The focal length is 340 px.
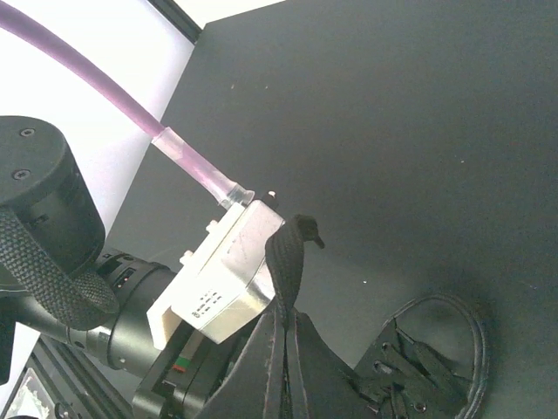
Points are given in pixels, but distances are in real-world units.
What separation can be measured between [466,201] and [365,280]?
0.402 feet

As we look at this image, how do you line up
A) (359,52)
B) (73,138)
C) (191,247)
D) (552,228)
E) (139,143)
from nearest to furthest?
(552,228) → (359,52) → (191,247) → (73,138) → (139,143)

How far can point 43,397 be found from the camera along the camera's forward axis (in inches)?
23.51

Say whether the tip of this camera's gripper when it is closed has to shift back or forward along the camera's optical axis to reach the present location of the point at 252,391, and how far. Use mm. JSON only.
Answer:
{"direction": "back", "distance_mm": 37}

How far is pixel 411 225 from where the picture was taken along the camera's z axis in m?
0.341

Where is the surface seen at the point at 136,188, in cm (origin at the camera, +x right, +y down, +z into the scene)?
(-27.5, -4.4, 67.2)

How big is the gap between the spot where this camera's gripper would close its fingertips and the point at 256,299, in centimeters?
2.0

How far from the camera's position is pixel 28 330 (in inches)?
26.46

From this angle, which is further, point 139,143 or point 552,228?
point 139,143

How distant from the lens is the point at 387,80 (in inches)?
16.49

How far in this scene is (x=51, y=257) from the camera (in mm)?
139

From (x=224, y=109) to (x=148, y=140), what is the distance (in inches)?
8.76

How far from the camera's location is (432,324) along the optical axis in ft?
0.852

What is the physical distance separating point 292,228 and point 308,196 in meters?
0.329

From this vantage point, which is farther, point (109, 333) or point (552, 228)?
point (552, 228)

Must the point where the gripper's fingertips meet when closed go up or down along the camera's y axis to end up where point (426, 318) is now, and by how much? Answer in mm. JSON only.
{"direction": "down", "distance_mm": 50}

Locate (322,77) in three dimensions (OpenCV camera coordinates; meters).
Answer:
(0.067, -0.191, 0.487)

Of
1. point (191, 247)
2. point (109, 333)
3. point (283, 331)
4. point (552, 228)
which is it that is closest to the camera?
point (283, 331)

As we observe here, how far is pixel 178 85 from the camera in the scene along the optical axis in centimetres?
72.3

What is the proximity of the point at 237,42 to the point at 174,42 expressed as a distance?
0.731 ft

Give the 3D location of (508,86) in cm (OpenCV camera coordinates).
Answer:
(23.0, -12.2, 33.3)

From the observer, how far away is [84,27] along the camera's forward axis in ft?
2.123

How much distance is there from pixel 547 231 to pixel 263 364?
307 mm

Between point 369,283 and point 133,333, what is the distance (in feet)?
0.799

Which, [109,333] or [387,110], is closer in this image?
[109,333]

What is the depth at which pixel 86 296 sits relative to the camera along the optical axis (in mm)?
157

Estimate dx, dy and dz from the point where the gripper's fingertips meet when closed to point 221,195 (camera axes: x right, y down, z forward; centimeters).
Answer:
(-2.5, -4.0, 5.0)
